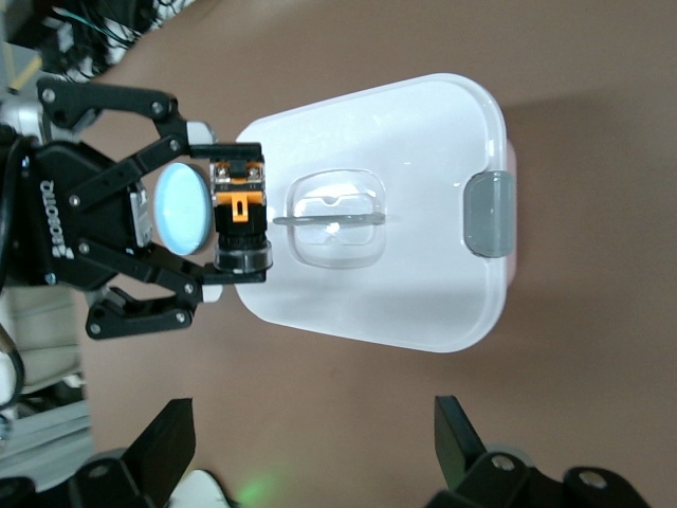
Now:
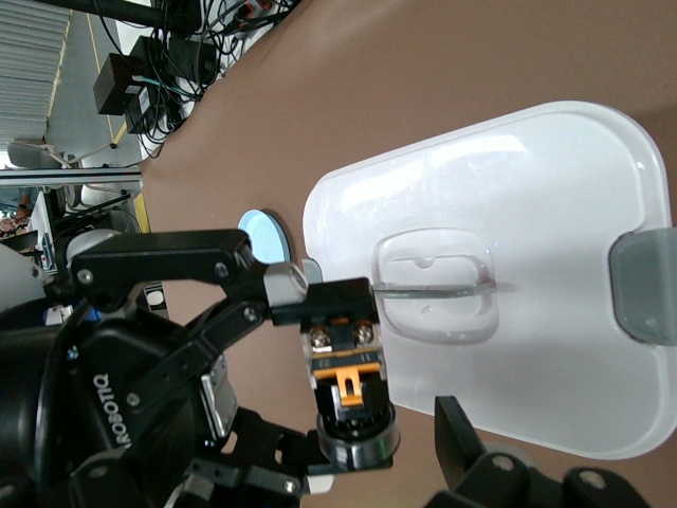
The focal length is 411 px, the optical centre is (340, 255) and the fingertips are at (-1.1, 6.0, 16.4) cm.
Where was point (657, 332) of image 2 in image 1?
[489, 247]
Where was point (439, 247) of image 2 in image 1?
[345, 186]
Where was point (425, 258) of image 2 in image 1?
[333, 196]
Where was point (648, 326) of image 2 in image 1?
[484, 243]
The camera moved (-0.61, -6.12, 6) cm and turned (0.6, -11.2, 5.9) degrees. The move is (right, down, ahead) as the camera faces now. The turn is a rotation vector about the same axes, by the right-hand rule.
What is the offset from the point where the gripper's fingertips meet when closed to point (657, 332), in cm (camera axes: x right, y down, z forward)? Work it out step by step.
Same point in image 1: (489, 247)
Lens distortion: small
Without the rotation = (489, 247) rotated by (-0.6, 11.2, -5.9) degrees = (586, 230)
Parallax in y = 230 − 332 = -102 px
Pixels from centre = 230 − 255 = -25 px
Depth = (focal length × move down − pixels from centre × move ahead) / parallax = (411 × (-6.12) − (-25) × 6) / (-102) = (-2515.32 − (-150)) / (-102) = -2365.32 / (-102) = 23.2 cm
Right of the camera ≈ 18.1 cm
Down from the camera ≈ 4.4 cm
From the fingertips = (right, down, depth) − fingertips = (18.1, 4.4, 23.2) − (-1.1, 6.0, 16.4) = (19.2, -1.6, 6.8) cm
Between the fingers? no
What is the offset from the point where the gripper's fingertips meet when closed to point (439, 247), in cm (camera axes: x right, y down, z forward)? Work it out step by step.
Same point in image 1: (345, 186)
Lens distortion: small
Without the rotation = (345, 186) rotated by (-0.6, 11.2, -5.9) degrees = (419, 185)
Parallax in y = 185 − 247 = -62 px
Pixels from centre = 185 − 255 = -70 px
Depth = (focal length × move down − pixels from centre × move ahead) / parallax = (411 × (-6.12) − (-70) × 6) / (-62) = (-2515.32 − (-420)) / (-62) = -2095.32 / (-62) = 33.8 cm
Right of the camera = (x − centre x) × depth / focal length = (439 − 340) × 33.8 / 411 = 8.1 cm
Down from the camera = (y − centre y) × depth / focal length = (247 − 255) × 33.8 / 411 = -0.7 cm
From the fingertips = (right, down, depth) − fingertips = (8.1, -0.7, 33.8) − (-1.1, 6.0, 16.4) = (9.2, -6.7, 17.4) cm
Between the fingers? no
